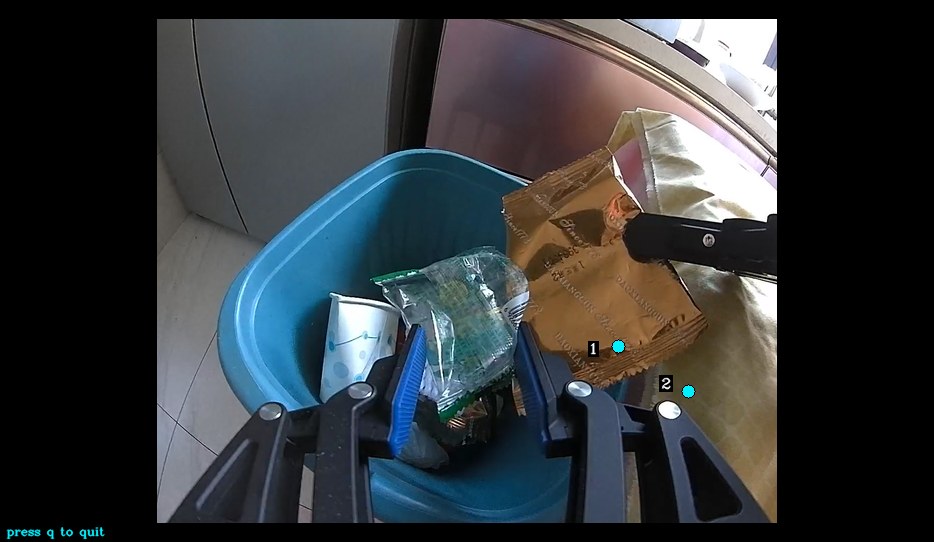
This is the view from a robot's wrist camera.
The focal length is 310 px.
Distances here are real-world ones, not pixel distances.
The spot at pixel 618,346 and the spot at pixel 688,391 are 0.038 metres apart.
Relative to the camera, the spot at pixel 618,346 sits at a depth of 0.114 metres.
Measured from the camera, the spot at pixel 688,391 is 0.094 metres away.
